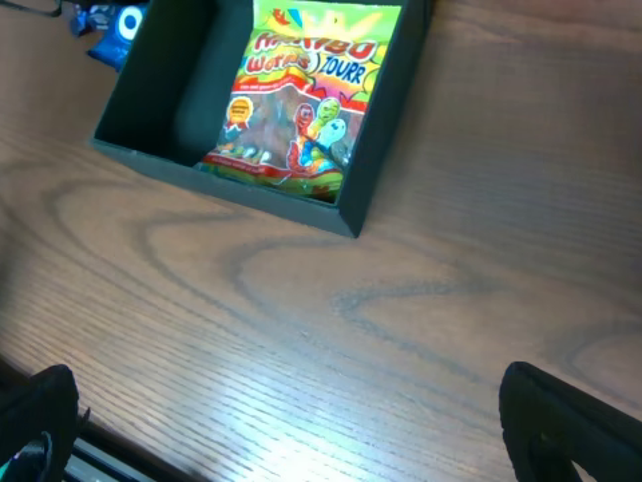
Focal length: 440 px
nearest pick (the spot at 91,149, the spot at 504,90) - the spot at 504,90
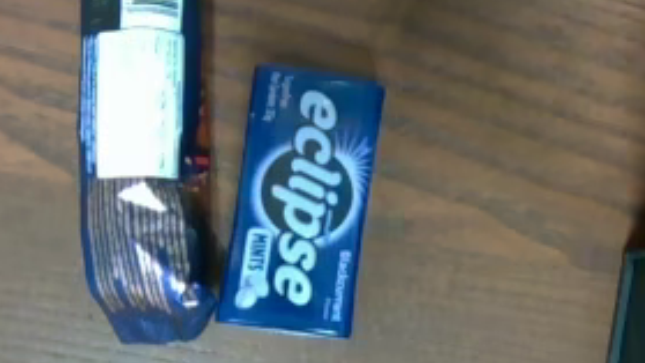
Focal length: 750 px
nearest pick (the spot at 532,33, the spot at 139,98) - the spot at 139,98
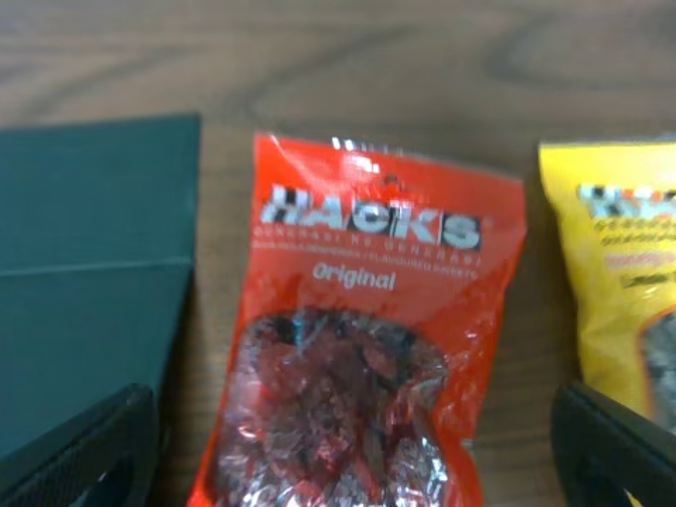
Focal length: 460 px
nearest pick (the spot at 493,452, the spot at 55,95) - the spot at 493,452
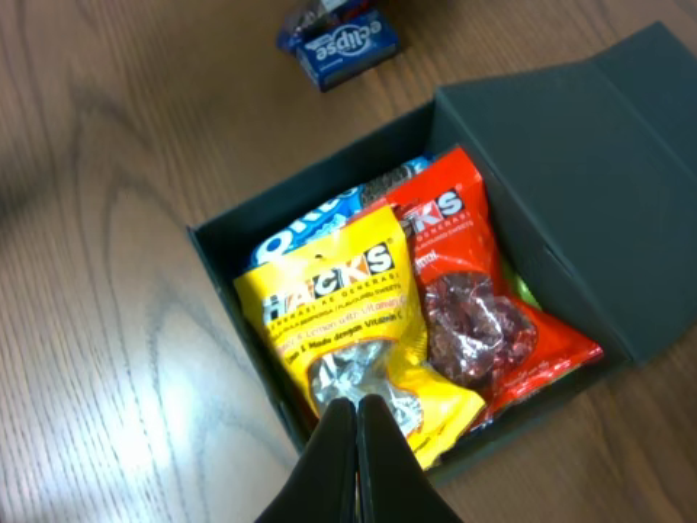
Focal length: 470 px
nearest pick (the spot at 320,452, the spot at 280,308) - the spot at 320,452
